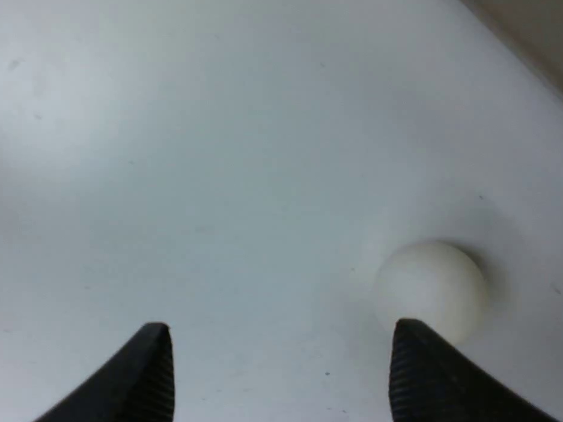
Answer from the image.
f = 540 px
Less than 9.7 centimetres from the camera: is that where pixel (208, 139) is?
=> No.
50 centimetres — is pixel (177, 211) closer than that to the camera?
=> Yes.
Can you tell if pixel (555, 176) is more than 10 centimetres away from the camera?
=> Yes.
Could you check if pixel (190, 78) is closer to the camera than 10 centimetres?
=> No.
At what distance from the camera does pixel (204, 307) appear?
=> ~23 centimetres.
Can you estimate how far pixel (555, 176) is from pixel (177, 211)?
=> ~15 centimetres.
